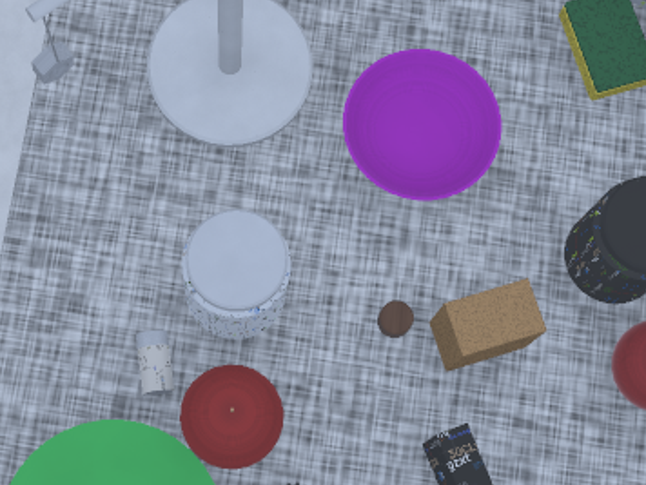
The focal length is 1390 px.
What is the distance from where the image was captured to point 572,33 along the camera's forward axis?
1.230 m

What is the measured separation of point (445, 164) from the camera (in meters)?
1.209

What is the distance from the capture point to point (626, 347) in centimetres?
113.1

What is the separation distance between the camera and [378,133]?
47.69 inches

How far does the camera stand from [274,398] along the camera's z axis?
1096mm
